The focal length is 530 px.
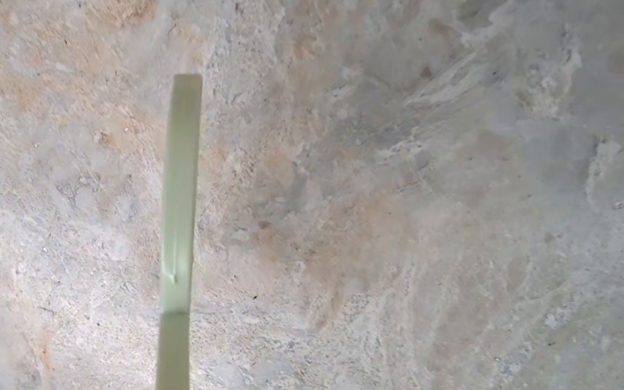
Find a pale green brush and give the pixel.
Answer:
(179, 261)

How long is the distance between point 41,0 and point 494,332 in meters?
0.272

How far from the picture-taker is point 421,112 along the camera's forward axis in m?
0.272

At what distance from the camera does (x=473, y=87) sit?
0.272m

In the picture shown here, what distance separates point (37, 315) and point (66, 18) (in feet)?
0.503

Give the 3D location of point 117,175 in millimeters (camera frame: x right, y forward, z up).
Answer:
(-103, 269, 10)

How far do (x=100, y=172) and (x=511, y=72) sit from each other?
19.4 cm

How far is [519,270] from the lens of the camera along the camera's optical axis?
0.278 metres

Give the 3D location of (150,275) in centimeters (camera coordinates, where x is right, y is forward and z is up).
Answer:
(-8.7, 27.3, -4.1)

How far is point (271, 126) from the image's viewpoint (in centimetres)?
27.0

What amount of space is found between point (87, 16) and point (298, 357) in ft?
0.648

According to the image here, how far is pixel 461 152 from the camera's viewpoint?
0.898 feet

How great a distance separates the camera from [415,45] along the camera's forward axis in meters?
0.270

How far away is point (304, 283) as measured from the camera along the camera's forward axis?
0.276 m

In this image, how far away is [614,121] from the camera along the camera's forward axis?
27.5 centimetres
